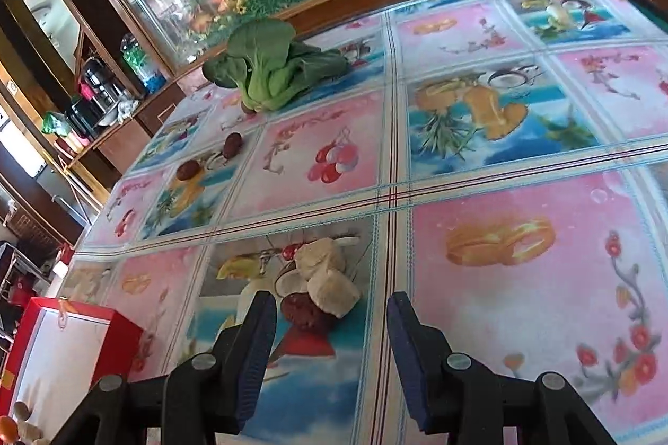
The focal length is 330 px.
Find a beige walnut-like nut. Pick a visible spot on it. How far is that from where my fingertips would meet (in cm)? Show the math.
Where the fingertips would meet: pixel (333, 304), depth ≈ 12.9 cm
Beige walnut-like nut: pixel (333, 292), depth ≈ 14.5 cm
Forward = object depth - fingertip depth = 14.5 - 12.9 = 1.6 cm
Right of the fingertips ≈ 0.0 cm
Down from the fingertips ≈ -0.1 cm
Total distance = √(forward² + right² + down²) = √(1.6² + 0.0² + (-0.1)²) = 1.6 cm
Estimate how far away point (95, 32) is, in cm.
105.5
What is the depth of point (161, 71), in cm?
123.1
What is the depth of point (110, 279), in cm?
28.7
